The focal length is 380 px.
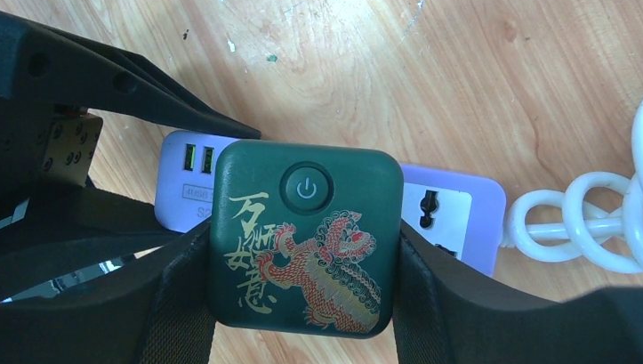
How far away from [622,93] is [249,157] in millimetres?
166

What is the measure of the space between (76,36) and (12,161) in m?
0.052

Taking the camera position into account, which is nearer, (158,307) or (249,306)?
(158,307)

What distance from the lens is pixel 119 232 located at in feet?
0.545

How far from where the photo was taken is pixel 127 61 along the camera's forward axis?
0.175m

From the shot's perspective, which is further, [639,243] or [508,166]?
[508,166]

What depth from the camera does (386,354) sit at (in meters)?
0.225

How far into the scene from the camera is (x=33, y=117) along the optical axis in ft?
0.450

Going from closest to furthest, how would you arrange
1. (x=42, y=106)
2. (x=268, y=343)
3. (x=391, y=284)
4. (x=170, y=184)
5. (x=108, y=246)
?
1. (x=391, y=284)
2. (x=42, y=106)
3. (x=108, y=246)
4. (x=170, y=184)
5. (x=268, y=343)

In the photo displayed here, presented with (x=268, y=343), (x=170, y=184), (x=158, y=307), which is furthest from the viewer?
(x=268, y=343)

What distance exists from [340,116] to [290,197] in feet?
0.339

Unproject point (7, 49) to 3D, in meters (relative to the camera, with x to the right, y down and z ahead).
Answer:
(-0.084, -0.036, 0.101)

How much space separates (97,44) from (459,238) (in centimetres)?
17.5

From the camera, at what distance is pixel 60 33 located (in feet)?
0.443

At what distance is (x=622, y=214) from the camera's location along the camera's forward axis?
15.5 centimetres

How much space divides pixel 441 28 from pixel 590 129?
82 mm

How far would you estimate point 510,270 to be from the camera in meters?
0.195

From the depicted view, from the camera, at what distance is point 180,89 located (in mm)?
198

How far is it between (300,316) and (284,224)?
1.05 inches

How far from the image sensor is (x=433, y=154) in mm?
193

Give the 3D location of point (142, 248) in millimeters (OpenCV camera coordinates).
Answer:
(-82, 30, 175)

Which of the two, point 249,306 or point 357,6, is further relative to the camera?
point 357,6

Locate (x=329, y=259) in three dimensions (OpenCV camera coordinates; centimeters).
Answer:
(0.2, 2.2, 10.8)
